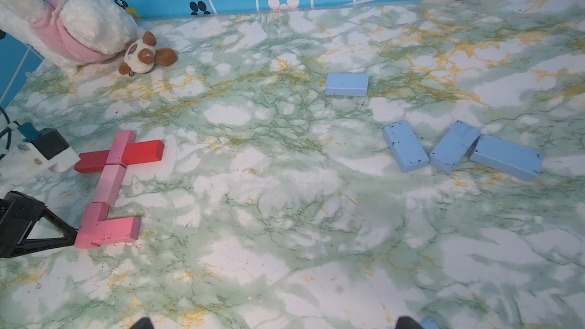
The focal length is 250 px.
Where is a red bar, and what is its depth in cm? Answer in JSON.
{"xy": [142, 152], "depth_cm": 39.1}
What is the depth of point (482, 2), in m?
0.401
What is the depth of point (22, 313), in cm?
32.5
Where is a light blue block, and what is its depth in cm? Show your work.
Position in the image: (507, 156)
Endpoints: (501, 172), (512, 143)
Size in the image = √((512 - 501)² + (172 - 143)²) = 31 px
Real size ≈ 3.3 cm
Distance = focal length × real size / size in the image = 250 × 3.3 / 31 = 26.6 cm
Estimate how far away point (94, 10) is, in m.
0.431
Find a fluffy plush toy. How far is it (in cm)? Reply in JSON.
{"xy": [142, 55], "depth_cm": 46.6}
